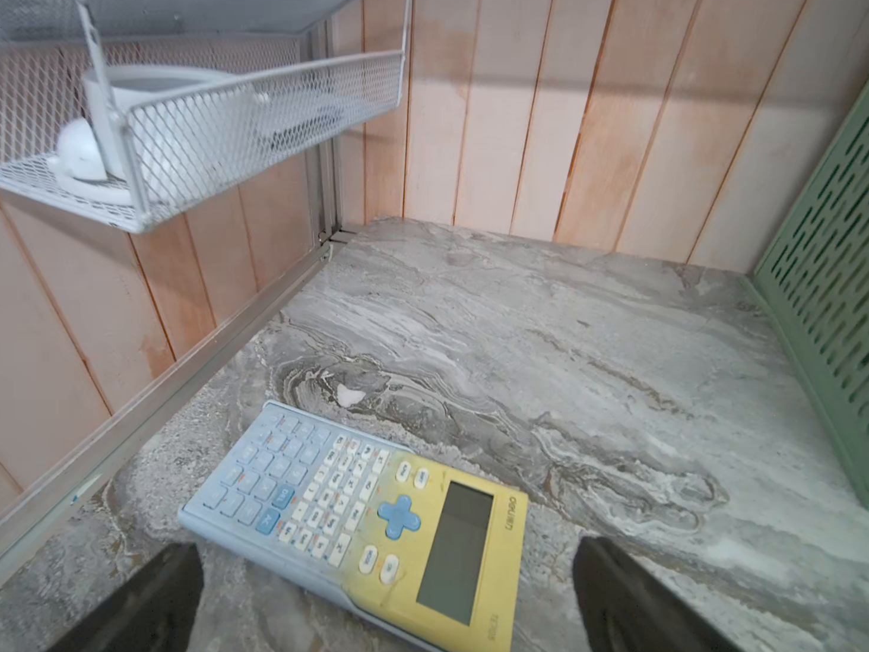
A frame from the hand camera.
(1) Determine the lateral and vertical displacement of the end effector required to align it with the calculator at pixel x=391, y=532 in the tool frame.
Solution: right 0.2 centimetres / down 7.7 centimetres
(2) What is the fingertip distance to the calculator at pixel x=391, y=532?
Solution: 10.0 centimetres
